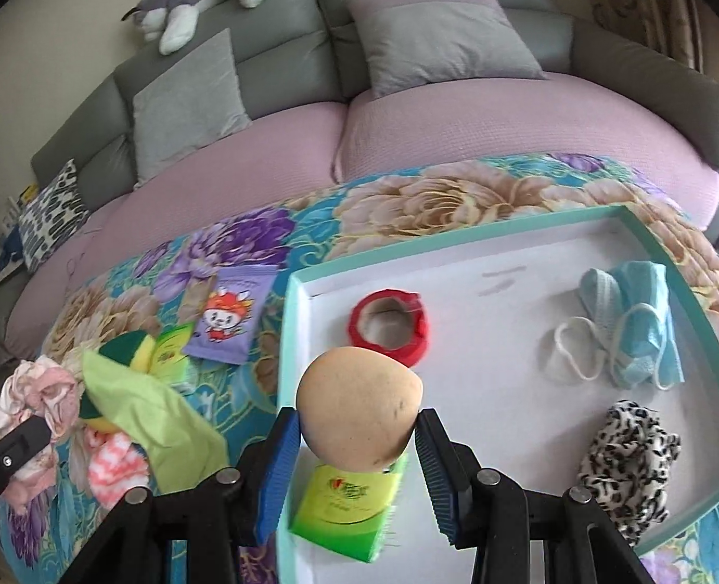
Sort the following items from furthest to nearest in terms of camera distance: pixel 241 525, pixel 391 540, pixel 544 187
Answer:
pixel 544 187, pixel 391 540, pixel 241 525

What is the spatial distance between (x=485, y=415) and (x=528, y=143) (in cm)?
38.0

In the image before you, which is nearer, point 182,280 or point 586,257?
point 586,257

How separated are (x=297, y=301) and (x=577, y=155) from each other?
39.1cm

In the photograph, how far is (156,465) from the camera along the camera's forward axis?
0.630 ft

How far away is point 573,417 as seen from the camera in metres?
0.14

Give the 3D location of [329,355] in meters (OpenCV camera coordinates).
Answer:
(-0.011, 0.024, 0.121)

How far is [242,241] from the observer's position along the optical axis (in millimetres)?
350

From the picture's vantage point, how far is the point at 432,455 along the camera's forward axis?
0.09 metres

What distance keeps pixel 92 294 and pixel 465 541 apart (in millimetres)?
610

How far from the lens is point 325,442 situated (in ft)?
0.35

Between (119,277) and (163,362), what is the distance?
29.2 cm

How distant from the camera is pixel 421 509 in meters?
0.14

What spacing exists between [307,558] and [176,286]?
1.052 feet

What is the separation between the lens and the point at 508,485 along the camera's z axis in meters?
0.07

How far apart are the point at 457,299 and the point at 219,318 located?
186 millimetres

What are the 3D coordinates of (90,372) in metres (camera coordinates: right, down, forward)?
(-0.195, 0.051, 0.166)

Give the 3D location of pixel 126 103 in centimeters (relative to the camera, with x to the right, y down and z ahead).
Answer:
(-87.9, -77.3, 83.0)

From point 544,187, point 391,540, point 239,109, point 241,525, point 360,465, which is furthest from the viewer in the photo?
point 239,109

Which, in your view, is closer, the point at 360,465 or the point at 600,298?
the point at 360,465

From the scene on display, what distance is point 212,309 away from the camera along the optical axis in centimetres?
24.7

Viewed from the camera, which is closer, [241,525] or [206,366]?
[241,525]

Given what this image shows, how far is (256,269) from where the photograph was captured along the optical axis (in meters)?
0.29
